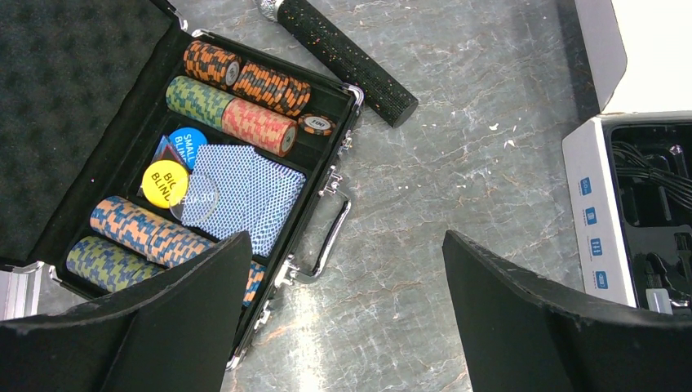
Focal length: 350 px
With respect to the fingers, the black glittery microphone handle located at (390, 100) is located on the right.
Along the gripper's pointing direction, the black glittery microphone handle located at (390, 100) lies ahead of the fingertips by 22.7 cm.
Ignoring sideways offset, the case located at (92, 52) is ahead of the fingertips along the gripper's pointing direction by 23.9 cm.
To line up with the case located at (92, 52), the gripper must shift left.
